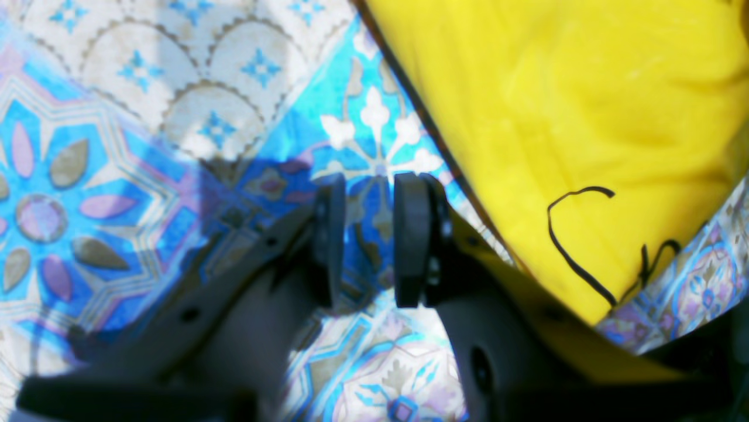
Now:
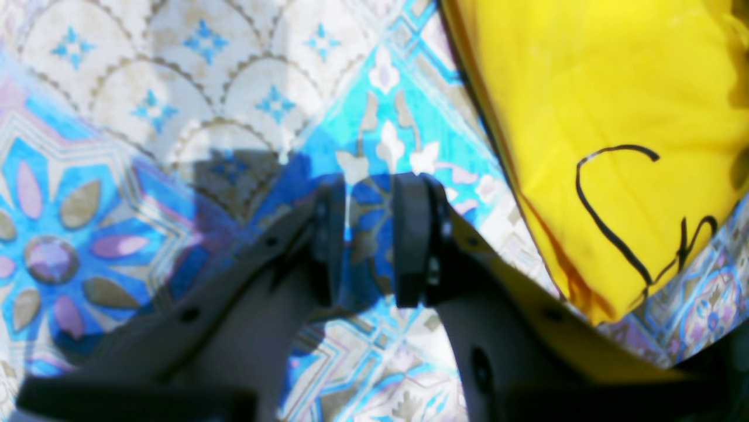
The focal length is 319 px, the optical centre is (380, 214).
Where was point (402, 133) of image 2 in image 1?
[387, 99]
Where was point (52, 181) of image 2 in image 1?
[43, 140]
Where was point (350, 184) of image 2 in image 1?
[335, 148]
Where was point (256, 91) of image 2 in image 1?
[241, 54]
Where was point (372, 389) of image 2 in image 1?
[361, 357]
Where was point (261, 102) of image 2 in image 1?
[246, 65]
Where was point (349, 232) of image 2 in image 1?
hidden
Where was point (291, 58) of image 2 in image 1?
[276, 22]
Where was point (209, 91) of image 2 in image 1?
[195, 52]
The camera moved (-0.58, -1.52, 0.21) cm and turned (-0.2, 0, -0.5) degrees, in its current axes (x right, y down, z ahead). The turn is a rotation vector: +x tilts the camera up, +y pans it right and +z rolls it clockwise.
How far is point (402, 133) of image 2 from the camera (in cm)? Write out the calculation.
Same point in image 1: (387, 99)
Lens distortion: small
Corrected for the turn = (387, 99) rotated by (0.2, 0, 0.5) degrees = (388, 98)
Parallax in y = 98 − 133 = -35 px
Pixels from centre = 98 − 214 = -116 px
Depth = (focal length × move down − pixels from centre × move ahead) ÷ parallax = (319 × (-1.52) − (-116) × 0.21) ÷ (-35) = (-484.88 − (-24.36)) ÷ (-35) = -460.52 ÷ (-35) = 13.2 cm
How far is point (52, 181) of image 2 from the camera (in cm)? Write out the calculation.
Same point in image 1: (43, 140)
Lens distortion: too large to triangulate
Estimated depth ≈ 10.0 cm
